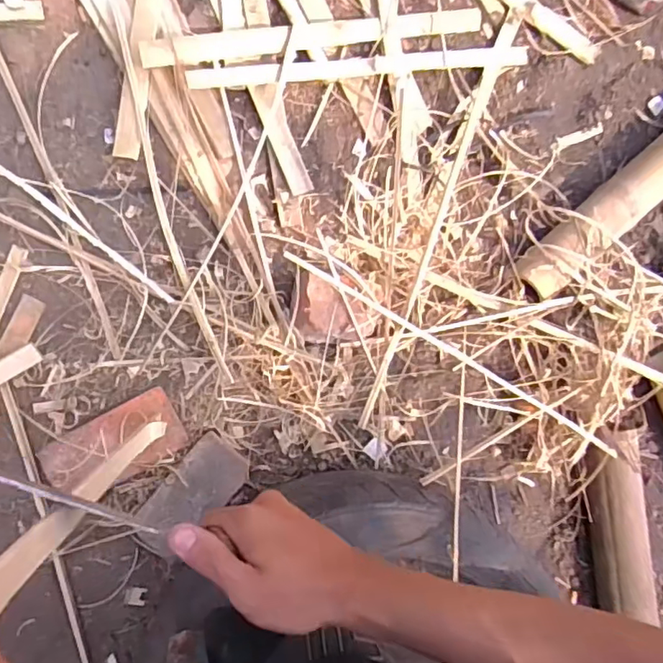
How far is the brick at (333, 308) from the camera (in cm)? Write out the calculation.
Edges: (293, 290), (373, 334)
Actual span ≈ 12.4 cm
Span in the image = sqrt((373 - 293)^2 + (334 - 290)^2) = 91 px
Focal length ≈ 560 px
Depth = focal length * actual span / span in the image = 560 * 12.4 / 91 = 76.3 cm
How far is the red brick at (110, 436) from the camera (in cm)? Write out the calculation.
Edges: (47, 482), (177, 414)
Actual span ≈ 18.9 cm
Span in the image = sqrt((177 - 47)^2 + (482 - 414)^2) = 147 px
Depth = focal length * actual span / span in the image = 560 * 18.9 / 147 = 72.0 cm
